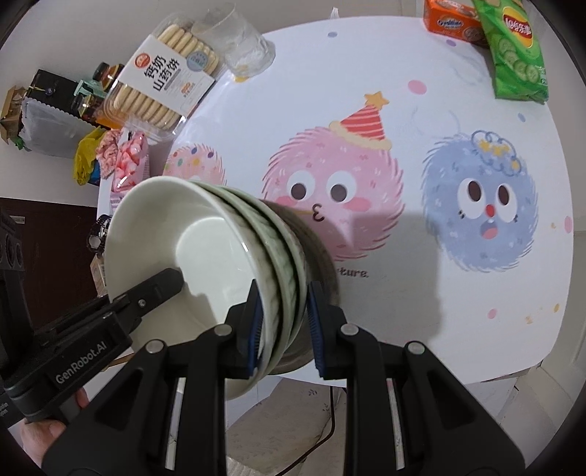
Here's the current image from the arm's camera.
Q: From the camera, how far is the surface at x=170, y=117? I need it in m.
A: It's about 0.313 meters away.
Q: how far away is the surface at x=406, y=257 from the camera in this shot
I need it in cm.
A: Close to 21.0 centimeters.
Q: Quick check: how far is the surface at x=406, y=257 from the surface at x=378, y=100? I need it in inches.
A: Just about 7.3 inches.
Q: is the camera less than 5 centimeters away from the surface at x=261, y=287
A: Nope.
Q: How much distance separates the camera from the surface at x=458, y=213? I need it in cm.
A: Approximately 18.9 centimeters.
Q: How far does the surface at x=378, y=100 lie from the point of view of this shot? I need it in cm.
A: I'd say 22.3 centimeters.
